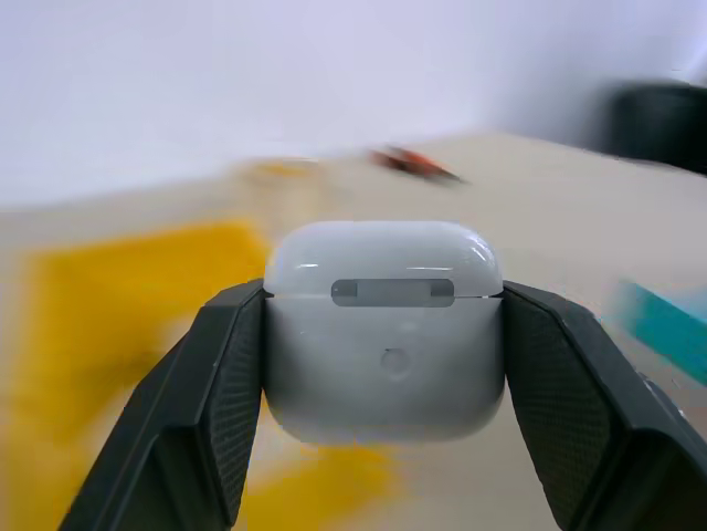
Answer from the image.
Measured from the camera, the white case at (384, 332) is 8.7 centimetres away.
The spot at pixel (248, 408) has a depth from the camera of 8.0 centimetres.
The camera sees the spot at pixel (356, 285) at a depth of 8.7 centimetres.
The real-world distance between the spot at pixel (248, 408) and the white case at (384, 332) is approximately 3.0 centimetres.
